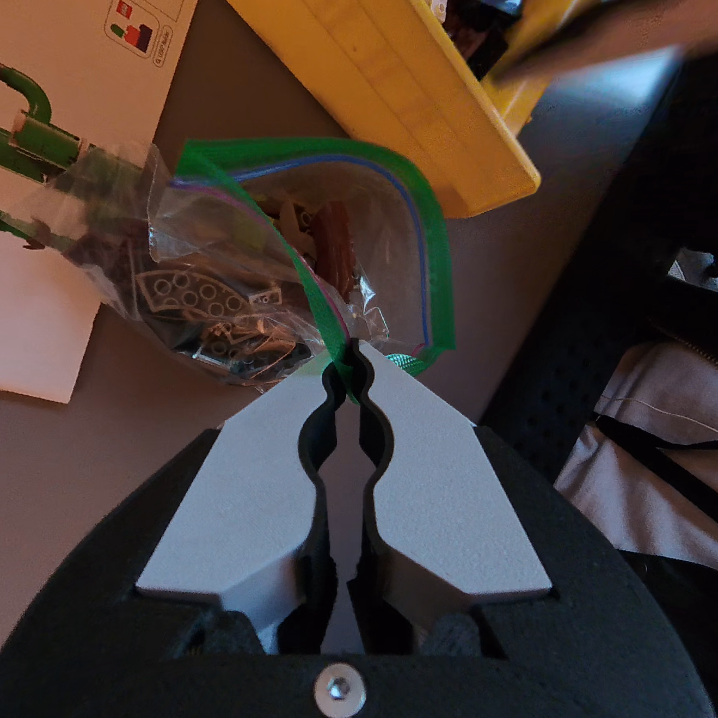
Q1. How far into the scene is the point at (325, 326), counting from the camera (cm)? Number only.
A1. 12.2

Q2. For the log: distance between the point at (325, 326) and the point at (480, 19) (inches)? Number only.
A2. 8.7

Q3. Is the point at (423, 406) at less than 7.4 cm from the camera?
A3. No

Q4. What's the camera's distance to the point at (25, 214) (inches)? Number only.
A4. 6.9

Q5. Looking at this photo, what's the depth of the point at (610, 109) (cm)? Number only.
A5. 33.9

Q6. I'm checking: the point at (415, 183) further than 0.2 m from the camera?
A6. No

